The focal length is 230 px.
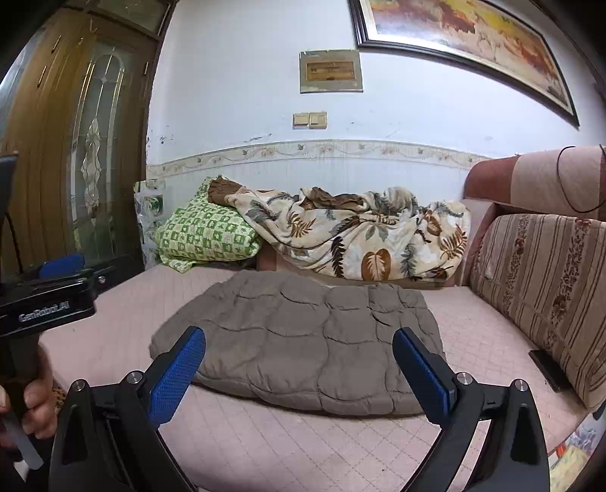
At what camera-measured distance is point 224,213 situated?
88.4cm

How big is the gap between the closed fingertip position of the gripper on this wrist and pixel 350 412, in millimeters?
224

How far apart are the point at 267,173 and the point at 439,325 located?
1006 millimetres

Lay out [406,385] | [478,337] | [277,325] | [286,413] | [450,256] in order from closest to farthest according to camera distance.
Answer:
[406,385] < [286,413] < [277,325] < [478,337] < [450,256]

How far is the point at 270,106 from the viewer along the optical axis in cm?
101.5

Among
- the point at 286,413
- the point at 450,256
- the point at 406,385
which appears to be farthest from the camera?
the point at 450,256

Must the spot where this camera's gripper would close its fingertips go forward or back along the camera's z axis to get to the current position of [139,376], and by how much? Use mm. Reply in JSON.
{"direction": "back", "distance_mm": 64}

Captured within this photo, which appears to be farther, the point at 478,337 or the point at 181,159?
the point at 181,159

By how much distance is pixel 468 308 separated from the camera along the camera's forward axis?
1.906ft

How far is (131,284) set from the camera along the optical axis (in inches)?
29.83

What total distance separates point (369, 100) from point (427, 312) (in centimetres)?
103.7

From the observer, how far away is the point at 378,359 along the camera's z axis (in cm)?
31.0

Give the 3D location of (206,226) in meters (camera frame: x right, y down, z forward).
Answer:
(-0.363, -0.133, 0.855)

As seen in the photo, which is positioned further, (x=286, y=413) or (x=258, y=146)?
(x=258, y=146)

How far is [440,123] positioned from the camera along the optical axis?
0.864 meters

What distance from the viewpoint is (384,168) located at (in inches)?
39.17

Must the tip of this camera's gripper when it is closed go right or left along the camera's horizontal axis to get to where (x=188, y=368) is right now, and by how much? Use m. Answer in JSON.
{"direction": "left", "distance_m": 0.052}

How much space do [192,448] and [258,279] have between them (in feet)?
1.163

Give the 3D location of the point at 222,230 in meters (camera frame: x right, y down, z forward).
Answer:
(-0.284, -0.112, 0.831)

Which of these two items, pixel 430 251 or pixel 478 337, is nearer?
pixel 478 337

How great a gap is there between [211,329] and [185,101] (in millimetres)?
1441

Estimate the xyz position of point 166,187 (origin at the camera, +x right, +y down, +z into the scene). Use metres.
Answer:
(-0.790, -0.436, 1.181)

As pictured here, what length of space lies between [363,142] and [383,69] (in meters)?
0.468

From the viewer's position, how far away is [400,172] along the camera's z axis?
0.983 meters

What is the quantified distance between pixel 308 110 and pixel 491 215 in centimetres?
96.2

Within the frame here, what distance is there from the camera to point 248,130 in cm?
107.1

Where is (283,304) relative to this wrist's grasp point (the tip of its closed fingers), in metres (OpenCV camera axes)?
(-0.030, 0.043, 0.291)
